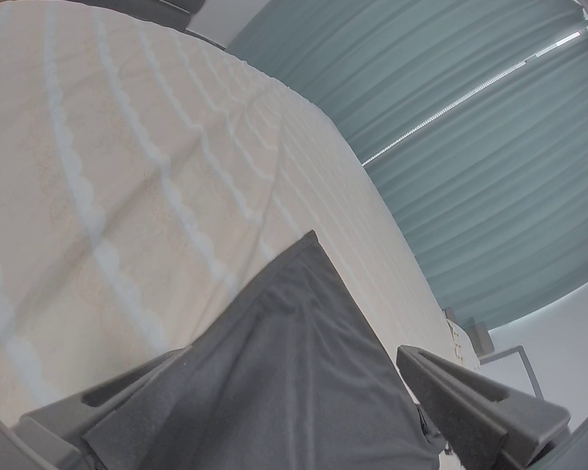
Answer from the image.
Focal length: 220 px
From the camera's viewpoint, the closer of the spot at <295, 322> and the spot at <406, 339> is the spot at <295, 322>.
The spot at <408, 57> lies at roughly 119.3 cm from the camera.
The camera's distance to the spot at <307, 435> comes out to 15.2 cm.
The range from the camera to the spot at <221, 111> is 30.6 cm.
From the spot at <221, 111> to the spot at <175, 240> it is 24.2 cm.
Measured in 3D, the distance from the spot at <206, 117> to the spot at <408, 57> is 171.2 cm.
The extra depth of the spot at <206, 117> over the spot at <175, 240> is 10.6 cm.
